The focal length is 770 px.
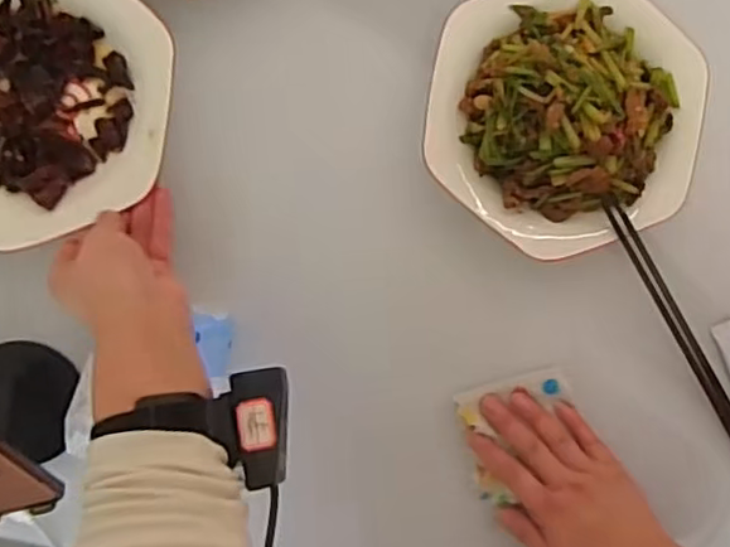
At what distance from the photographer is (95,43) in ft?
1.91

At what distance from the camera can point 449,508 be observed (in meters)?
0.82

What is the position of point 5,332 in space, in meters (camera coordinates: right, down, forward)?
(-0.248, 0.041, 0.599)

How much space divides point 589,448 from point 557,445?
0.02 m

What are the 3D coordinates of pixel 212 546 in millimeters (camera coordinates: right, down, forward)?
(-75, 142, 423)

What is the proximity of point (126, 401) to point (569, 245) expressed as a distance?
31.4cm

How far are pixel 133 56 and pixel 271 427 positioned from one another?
290 millimetres

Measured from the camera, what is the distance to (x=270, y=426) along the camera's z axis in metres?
0.47

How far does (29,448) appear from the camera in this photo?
1.883 feet

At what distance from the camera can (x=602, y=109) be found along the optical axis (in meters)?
0.52

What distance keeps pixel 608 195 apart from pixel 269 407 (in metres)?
0.28

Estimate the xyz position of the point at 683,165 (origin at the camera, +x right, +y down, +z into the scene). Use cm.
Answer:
(23.9, -8.0, 54.2)

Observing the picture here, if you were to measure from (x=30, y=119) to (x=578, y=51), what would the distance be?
15.19 inches

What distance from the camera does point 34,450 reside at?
0.57 meters

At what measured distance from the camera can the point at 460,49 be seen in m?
0.55

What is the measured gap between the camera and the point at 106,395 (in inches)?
17.97

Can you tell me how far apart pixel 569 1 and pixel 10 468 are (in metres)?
0.48

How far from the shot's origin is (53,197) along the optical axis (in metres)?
0.58
